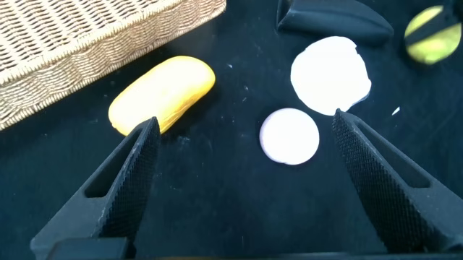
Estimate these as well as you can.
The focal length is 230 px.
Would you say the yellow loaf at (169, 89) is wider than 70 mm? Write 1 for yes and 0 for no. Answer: 0
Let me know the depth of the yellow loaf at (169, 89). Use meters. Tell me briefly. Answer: The distance between the lens and the yellow loaf at (169, 89) is 0.235 m.
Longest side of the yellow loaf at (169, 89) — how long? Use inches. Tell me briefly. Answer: Along its longest axis, the yellow loaf at (169, 89) measures 4.4 in.
